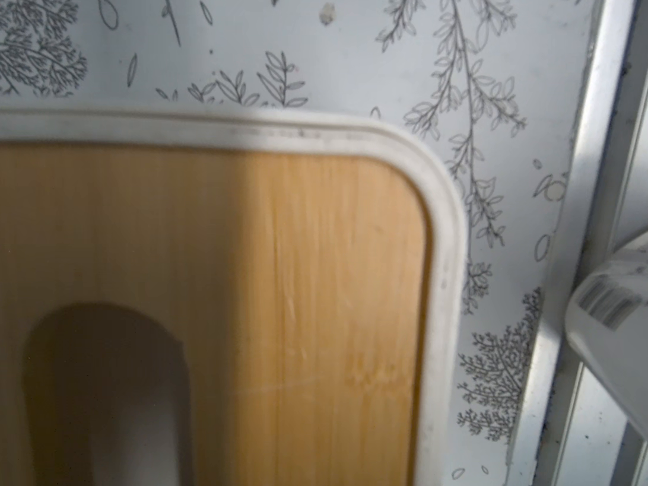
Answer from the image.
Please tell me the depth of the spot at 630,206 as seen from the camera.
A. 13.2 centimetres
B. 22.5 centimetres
A. 13.2 centimetres
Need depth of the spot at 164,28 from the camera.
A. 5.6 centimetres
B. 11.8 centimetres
B. 11.8 centimetres
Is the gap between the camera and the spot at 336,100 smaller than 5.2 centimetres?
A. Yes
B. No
B. No
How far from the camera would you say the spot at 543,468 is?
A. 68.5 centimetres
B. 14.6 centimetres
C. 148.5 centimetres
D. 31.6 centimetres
B. 14.6 centimetres
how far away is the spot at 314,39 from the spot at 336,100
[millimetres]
17 millimetres
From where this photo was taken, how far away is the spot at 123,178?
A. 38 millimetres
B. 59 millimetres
B. 59 millimetres
